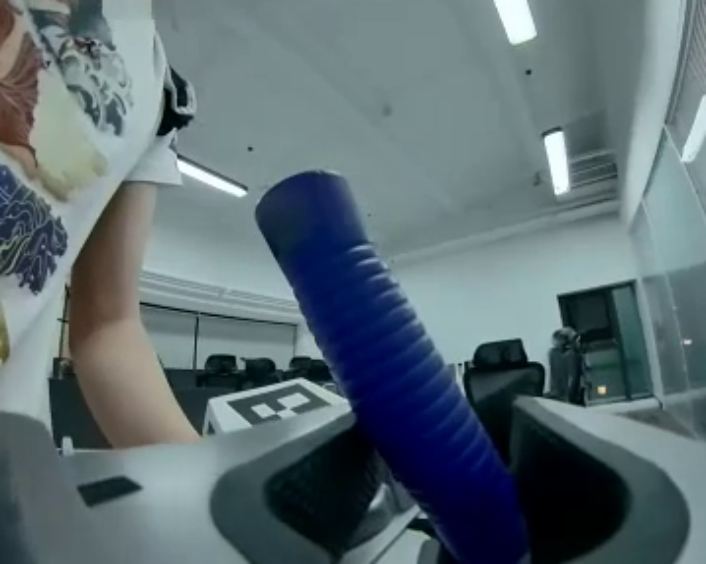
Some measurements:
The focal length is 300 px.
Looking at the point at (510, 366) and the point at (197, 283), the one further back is the point at (197, 283).
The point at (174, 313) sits four hundred twenty-nine centimetres from the camera.
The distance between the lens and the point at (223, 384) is three hundred four centimetres.
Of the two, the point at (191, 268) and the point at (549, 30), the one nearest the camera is the point at (549, 30).
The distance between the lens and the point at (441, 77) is two hundred forty-four centimetres.
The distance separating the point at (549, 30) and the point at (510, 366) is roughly two hundred ninety-eight centimetres.
